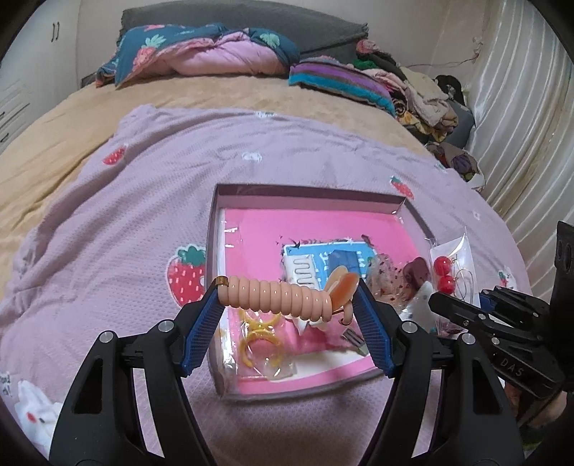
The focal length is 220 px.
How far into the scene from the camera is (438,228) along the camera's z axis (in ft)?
1.162

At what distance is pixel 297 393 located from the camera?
128 millimetres

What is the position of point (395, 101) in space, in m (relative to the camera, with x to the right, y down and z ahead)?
(0.785, -0.917, 1.256)

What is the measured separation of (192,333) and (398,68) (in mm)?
2096

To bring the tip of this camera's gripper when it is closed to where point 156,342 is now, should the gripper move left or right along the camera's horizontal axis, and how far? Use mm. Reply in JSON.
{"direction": "left", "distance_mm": 46}

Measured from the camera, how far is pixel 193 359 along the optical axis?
6.5 centimetres

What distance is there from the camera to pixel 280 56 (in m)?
0.896

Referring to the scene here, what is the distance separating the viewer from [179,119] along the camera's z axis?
39.4cm

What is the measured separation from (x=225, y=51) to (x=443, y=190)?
44.00 inches

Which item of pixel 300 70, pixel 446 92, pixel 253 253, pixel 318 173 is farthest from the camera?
pixel 446 92

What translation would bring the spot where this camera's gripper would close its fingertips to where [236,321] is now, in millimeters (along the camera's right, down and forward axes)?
(-46, 50, 56)

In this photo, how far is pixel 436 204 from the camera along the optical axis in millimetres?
415

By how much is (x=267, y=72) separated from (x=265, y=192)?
1.058 meters

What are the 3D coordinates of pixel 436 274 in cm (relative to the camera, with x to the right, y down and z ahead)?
(12.6, 3.8, 15.2)

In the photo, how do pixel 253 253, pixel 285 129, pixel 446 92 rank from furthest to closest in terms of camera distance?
1. pixel 446 92
2. pixel 285 129
3. pixel 253 253

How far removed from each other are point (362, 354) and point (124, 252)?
27.2 cm

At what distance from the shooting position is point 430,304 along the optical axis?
144mm

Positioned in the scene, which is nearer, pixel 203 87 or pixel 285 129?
pixel 285 129

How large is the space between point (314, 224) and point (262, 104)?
51.0cm

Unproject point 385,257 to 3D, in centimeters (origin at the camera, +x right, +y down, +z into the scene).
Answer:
(10.7, 3.1, 22.2)

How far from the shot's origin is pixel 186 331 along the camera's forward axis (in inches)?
2.87

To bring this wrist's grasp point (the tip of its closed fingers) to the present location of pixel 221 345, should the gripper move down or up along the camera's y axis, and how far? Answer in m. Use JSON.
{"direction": "down", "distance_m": 0.067}

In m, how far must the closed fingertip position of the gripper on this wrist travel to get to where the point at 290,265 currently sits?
0.066

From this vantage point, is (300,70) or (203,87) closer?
(203,87)

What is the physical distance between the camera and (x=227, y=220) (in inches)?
10.48

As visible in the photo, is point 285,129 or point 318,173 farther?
point 285,129

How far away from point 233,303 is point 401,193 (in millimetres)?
414
